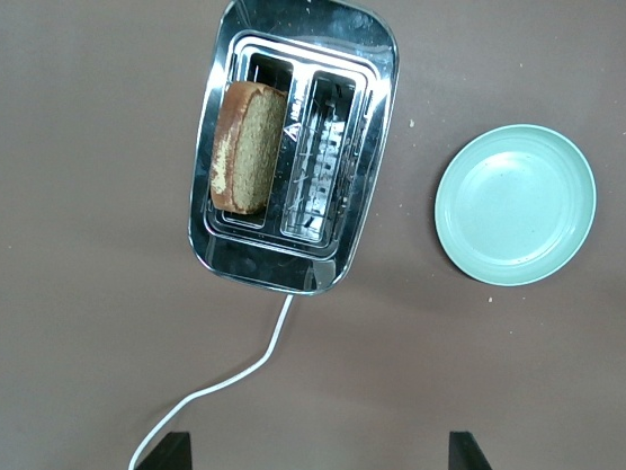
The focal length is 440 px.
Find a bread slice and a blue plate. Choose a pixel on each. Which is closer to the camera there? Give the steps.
Bread slice: at (249, 126), depth ≈ 33.4 cm
Blue plate: at (517, 192), depth ≈ 54.7 cm
Comparison: 33.4 < 54.7
Closer: bread slice
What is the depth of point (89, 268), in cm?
57.9
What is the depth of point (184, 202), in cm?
55.5
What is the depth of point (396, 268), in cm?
57.9
